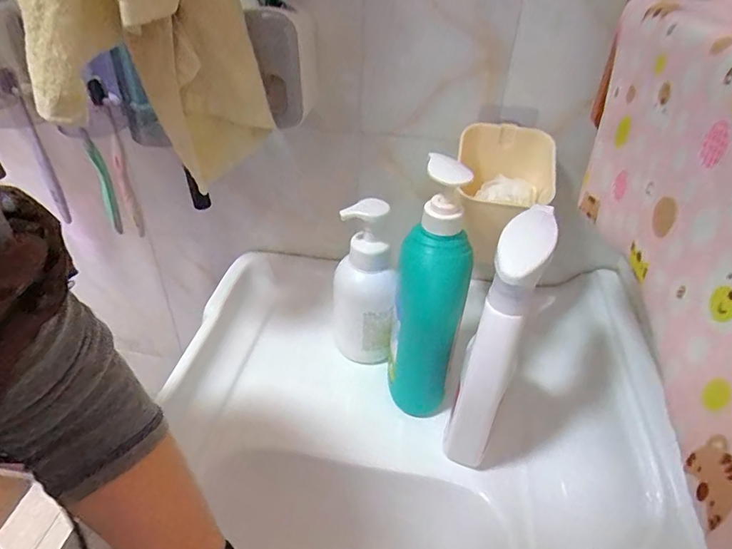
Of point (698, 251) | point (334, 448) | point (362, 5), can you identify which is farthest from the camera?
point (334, 448)

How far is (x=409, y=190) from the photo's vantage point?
1.960 ft

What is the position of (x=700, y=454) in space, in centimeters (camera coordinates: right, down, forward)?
(12.7, 6.8, 18.0)

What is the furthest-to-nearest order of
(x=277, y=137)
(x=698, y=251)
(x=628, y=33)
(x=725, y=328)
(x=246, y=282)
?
(x=246, y=282)
(x=277, y=137)
(x=628, y=33)
(x=698, y=251)
(x=725, y=328)

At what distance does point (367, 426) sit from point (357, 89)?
38.7 centimetres

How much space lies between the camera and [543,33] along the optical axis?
47.5cm

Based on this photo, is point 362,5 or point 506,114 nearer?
point 362,5

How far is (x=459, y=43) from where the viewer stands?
507 mm

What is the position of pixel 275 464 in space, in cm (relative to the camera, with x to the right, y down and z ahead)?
(-9.8, 20.7, 51.7)

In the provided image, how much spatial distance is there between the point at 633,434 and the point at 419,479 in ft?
0.67

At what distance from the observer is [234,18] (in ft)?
1.35

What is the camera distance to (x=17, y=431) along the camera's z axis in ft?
0.94

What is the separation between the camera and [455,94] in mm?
545

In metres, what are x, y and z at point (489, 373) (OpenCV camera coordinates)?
(0.111, 0.089, 0.428)

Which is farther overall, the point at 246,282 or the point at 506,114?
the point at 246,282

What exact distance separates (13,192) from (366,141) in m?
0.39

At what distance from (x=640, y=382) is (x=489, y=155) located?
0.29 metres

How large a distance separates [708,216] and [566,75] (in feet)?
1.34

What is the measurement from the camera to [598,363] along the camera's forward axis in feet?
1.72

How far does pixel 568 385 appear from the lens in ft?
1.79

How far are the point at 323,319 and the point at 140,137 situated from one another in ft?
1.00

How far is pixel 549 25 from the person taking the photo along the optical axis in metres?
0.44

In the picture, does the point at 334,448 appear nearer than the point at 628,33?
No
